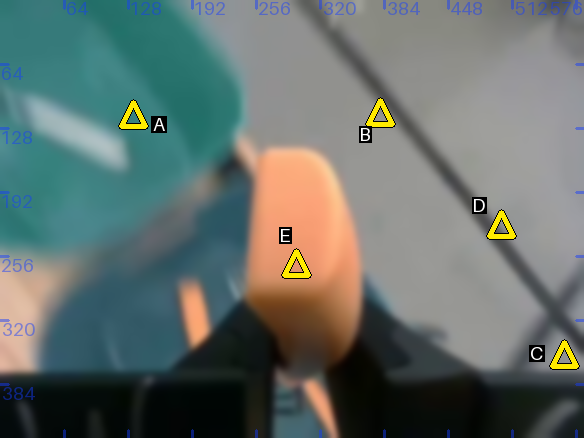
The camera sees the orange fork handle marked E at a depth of 2.3 inches.
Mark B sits 61.6 inches from the camera.
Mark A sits 13.9 inches from the camera.
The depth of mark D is 64.7 inches.
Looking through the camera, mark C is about 62.9 inches away.
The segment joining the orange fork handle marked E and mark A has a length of 13.6 inches.
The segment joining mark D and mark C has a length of 21.8 inches.
